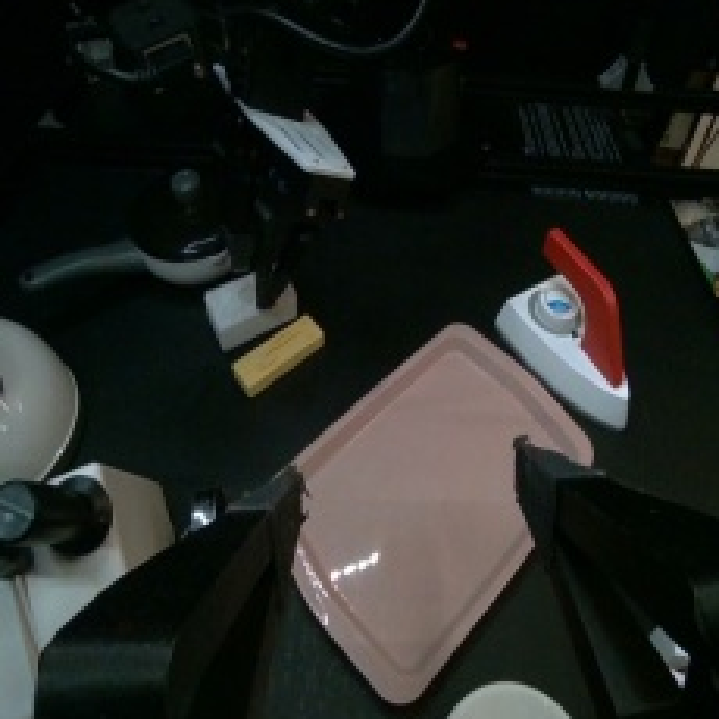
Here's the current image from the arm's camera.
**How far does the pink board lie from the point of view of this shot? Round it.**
39cm

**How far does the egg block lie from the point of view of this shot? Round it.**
42cm

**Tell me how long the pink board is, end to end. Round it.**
22cm

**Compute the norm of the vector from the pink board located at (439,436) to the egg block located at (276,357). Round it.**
15cm

